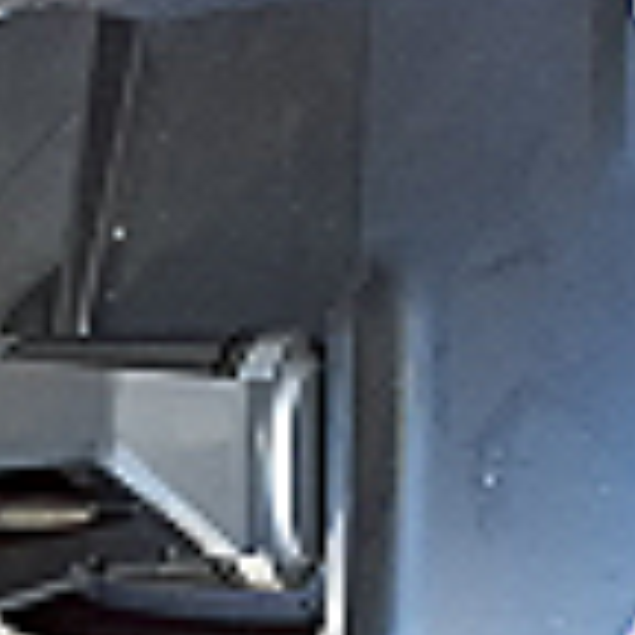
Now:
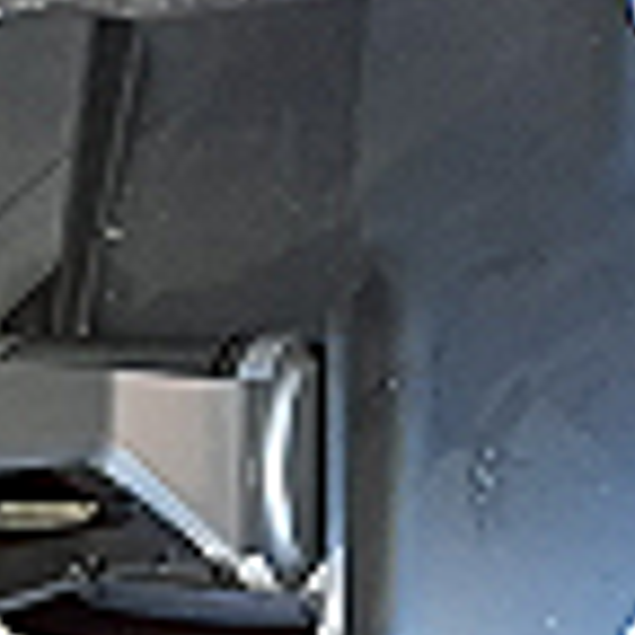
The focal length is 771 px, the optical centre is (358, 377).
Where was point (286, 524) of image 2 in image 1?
moved
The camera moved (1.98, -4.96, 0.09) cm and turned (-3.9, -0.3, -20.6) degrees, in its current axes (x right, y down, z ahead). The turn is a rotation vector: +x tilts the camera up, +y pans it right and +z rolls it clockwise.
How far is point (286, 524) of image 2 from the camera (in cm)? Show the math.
Match in image 1: it moved, so can't triangulate
Depth ≈ 35.2 cm
